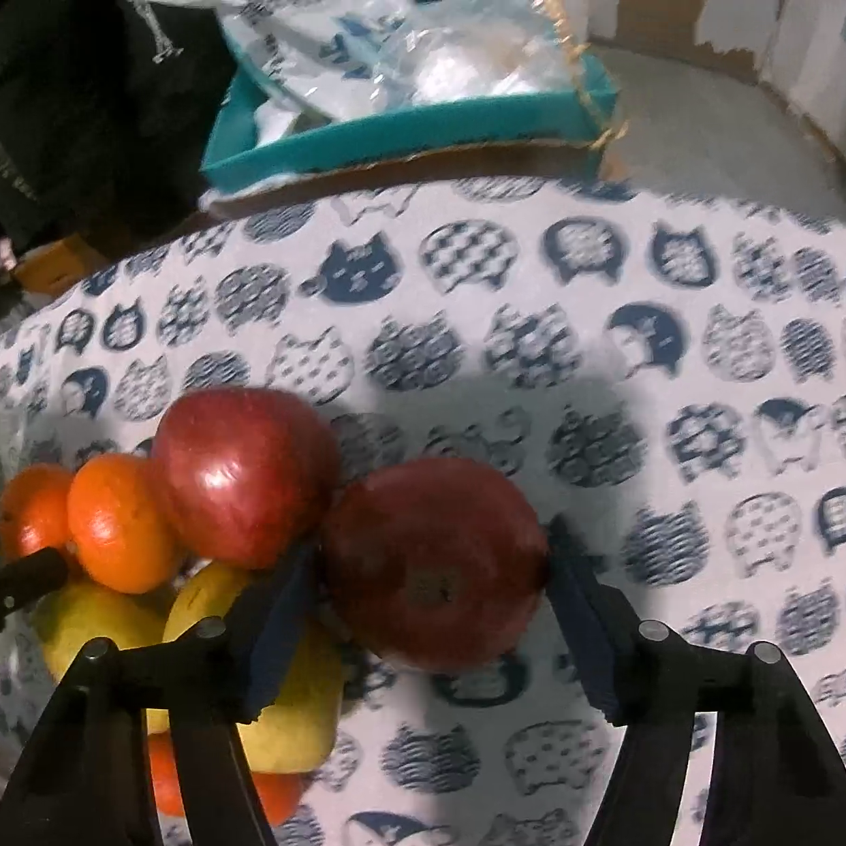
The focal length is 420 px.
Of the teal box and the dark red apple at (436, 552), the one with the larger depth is the teal box.
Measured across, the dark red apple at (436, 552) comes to 6.4cm.
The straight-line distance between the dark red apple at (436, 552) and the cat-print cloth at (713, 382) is 14.7cm.
